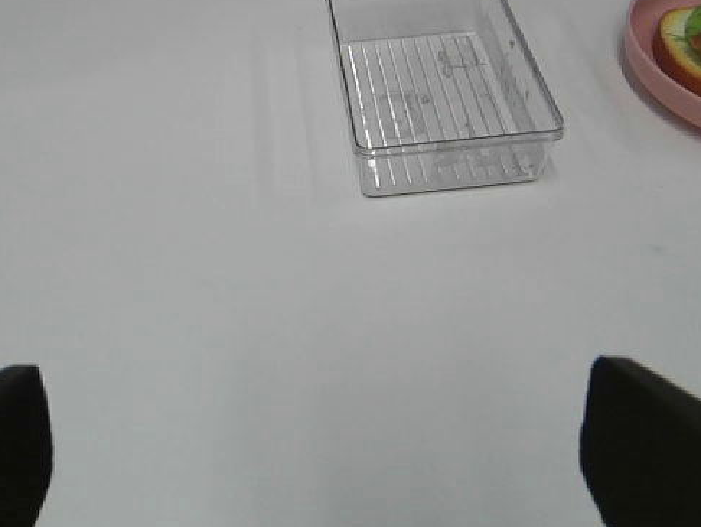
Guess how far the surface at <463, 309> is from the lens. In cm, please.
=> roughly 42.6 cm
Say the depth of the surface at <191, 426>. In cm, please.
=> roughly 38.0 cm
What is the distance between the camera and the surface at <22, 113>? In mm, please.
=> roughly 530 mm
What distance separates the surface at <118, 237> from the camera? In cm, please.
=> roughly 45.8 cm
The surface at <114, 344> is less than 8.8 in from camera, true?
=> nope
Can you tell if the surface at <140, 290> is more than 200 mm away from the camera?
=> yep
